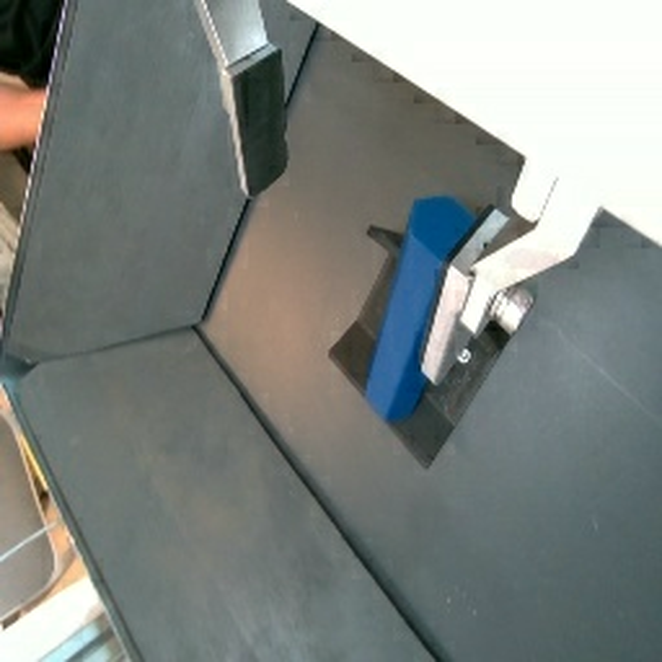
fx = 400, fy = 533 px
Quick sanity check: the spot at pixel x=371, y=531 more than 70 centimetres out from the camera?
no
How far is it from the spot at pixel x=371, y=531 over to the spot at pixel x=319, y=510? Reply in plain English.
The spot at pixel x=371, y=531 and the spot at pixel x=319, y=510 are 5.7 centimetres apart.
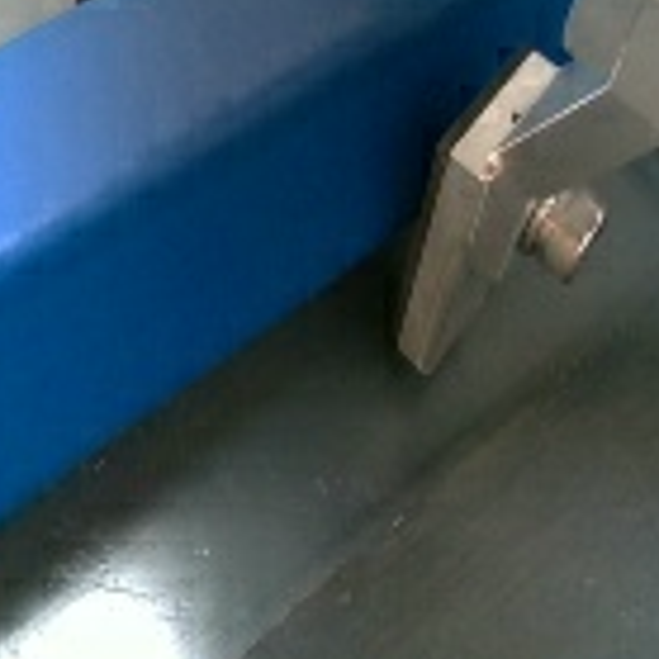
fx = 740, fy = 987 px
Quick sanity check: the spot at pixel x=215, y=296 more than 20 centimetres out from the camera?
no
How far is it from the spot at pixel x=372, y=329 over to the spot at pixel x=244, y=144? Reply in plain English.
The spot at pixel x=372, y=329 and the spot at pixel x=244, y=144 are 4.8 centimetres apart.
